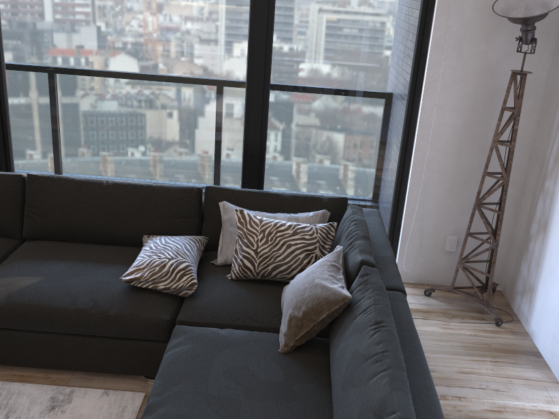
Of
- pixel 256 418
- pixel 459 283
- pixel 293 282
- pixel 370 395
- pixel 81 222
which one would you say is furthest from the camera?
pixel 459 283

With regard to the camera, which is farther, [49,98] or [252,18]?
[49,98]

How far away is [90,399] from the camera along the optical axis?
2.63 m

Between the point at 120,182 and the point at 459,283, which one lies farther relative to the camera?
the point at 459,283

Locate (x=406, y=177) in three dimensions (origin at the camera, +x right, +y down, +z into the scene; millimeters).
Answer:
(781, -194, 3696)

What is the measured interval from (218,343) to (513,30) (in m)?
2.34

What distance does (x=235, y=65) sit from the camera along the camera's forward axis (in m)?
3.53

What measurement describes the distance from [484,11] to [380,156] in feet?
3.26

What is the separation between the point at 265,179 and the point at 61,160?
1.28 m

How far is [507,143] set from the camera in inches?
140

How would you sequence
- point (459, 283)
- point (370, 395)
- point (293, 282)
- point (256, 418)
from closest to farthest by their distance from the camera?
point (370, 395) → point (256, 418) → point (293, 282) → point (459, 283)

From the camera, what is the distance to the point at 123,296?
274 cm

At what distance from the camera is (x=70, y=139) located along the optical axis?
3.73 meters

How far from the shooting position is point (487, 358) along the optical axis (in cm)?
314

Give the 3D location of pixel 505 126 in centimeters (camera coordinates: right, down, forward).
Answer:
(122, -45, 325)

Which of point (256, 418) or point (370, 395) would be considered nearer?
point (370, 395)

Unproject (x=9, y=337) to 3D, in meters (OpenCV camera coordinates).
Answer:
(-1.21, 0.57, 2.70)

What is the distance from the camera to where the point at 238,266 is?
2.92 meters

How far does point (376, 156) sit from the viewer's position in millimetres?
3691

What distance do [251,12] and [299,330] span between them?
1888 mm

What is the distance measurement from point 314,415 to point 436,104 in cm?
208

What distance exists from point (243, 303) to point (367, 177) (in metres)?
1.37

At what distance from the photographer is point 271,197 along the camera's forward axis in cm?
324
